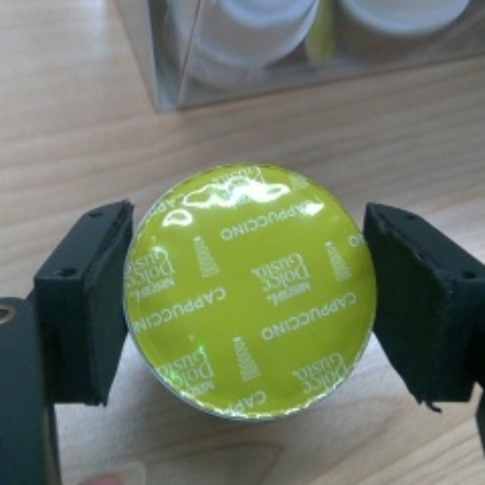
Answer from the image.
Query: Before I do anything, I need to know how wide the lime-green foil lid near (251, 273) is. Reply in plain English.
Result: The estimated width of the lime-green foil lid near (251, 273) is 0.047 m.
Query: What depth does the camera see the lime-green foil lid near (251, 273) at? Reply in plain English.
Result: Looking through the camera, the lime-green foil lid near (251, 273) is about 0.082 m away.
